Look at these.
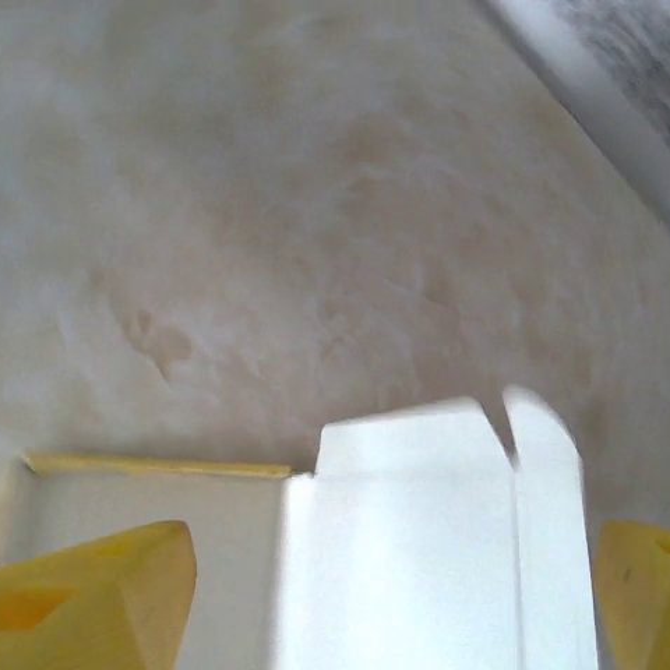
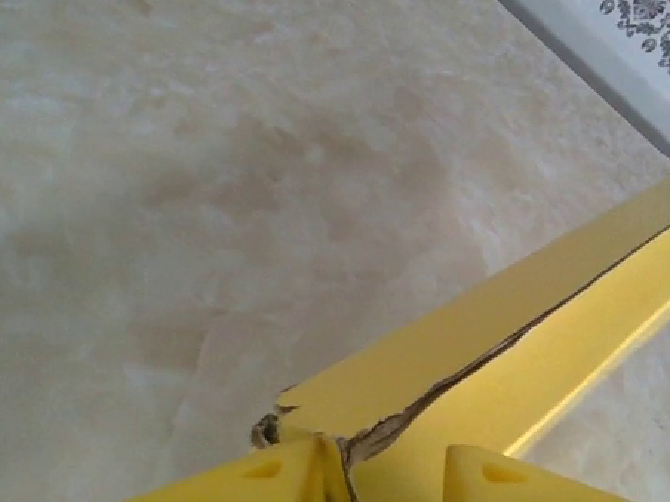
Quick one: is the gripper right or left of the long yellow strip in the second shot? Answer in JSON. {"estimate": "left"}
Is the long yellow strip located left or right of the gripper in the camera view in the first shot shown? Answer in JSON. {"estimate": "left"}
